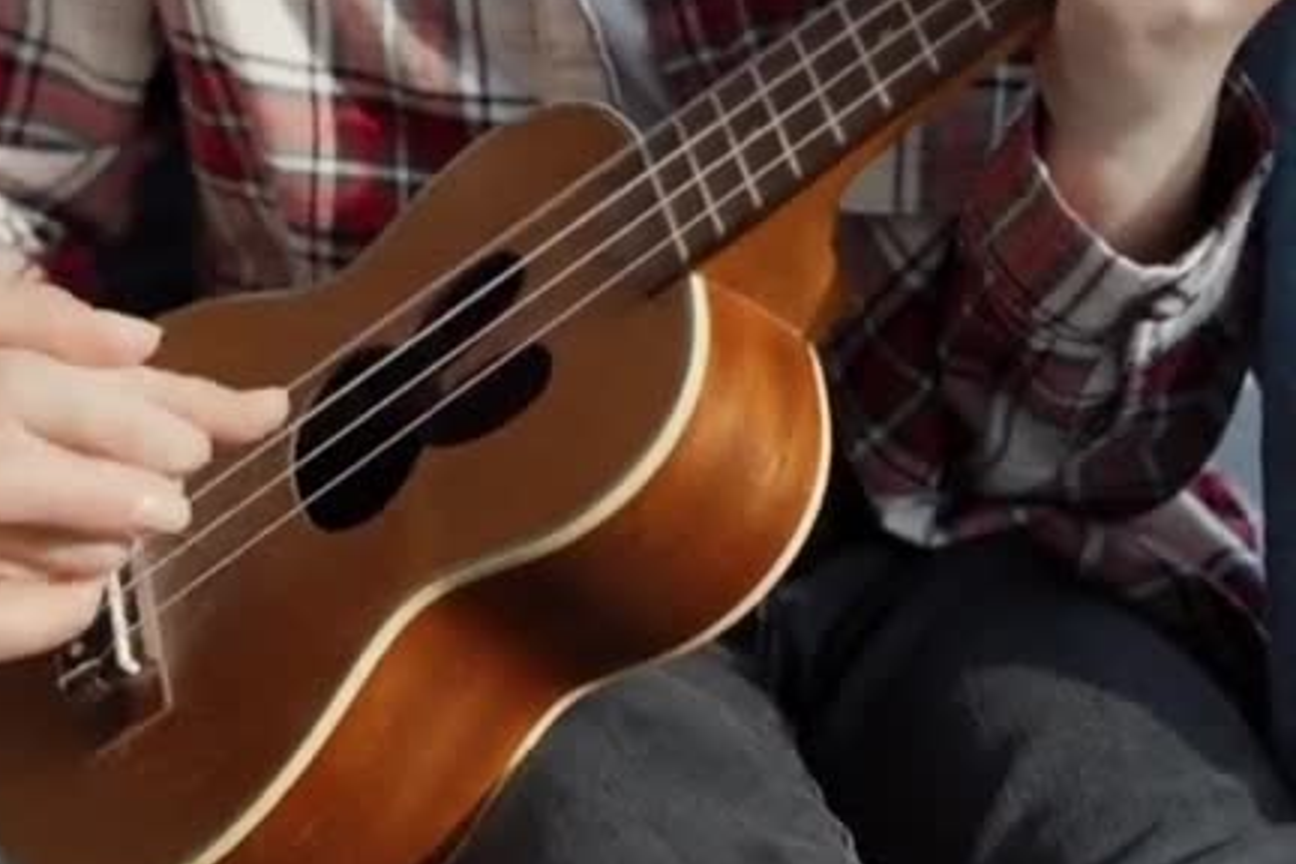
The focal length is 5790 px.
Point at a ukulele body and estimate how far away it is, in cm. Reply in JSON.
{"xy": [412, 568], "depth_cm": 139.3}
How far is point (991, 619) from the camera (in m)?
1.466
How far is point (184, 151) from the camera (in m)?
1.573
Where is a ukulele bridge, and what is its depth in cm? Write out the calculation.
Pixel: (115, 655)
Edge pixels: (112, 709), (121, 568)
Size in the image = √((121 - 112)² + (709 - 568)²) = 141 px
Physical size ≈ 3.5 cm
Depth = focal length × physical size / size in the image = 5790 × 3.5 / 141 = 143.7 cm
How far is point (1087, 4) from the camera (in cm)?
134.0
